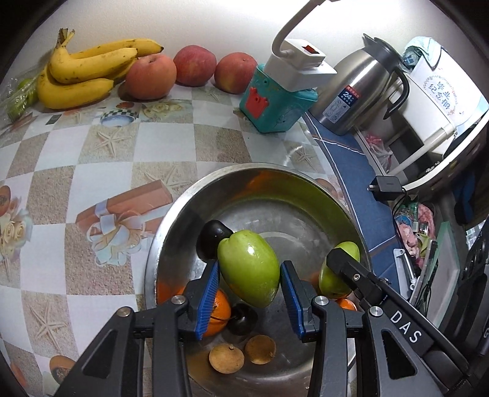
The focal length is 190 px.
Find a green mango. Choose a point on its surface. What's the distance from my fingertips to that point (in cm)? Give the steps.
Where the fingertips would meet: at (247, 263), depth ≈ 13.1 cm
Green mango: at (248, 262), depth ≈ 10.3 cm
Ahead = object depth − fingertip depth = 10.3 − 13.1 = -2.8 cm
Right of the fingertips ≈ 0.1 cm
Down from the fingertips ≈ -0.8 cm
Straight-line distance = √(ahead² + right² + down²) = √((-2.8)² + 0.1² + (-0.8)²) = 2.9 cm
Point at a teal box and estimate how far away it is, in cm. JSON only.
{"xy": [272, 108], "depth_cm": 21.2}
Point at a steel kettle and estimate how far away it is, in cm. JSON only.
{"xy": [359, 84], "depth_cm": 26.9}
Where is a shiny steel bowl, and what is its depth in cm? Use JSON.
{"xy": [275, 202], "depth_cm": 19.7}
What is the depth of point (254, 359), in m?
0.113
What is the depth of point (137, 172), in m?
0.152
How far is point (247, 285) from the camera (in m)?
0.102
